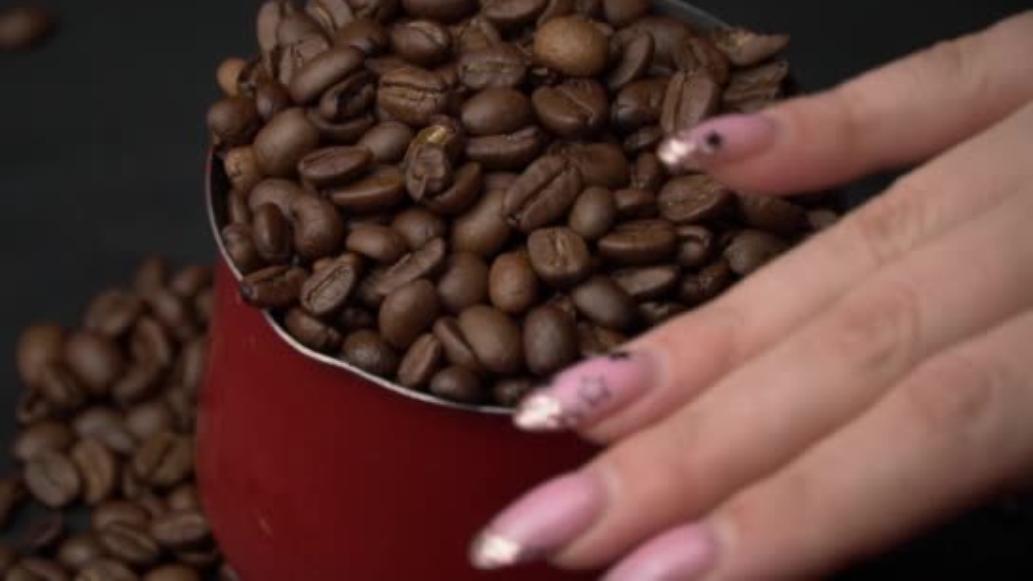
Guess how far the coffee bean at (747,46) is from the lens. 0.317 metres or so.
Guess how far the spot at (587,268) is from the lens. 0.287 metres or so.
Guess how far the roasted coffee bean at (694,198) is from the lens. 0.295 metres or so.
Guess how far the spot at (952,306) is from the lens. 0.250 metres or so.
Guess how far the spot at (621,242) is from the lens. 0.289 metres or so.
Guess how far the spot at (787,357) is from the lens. 0.246 metres or so.
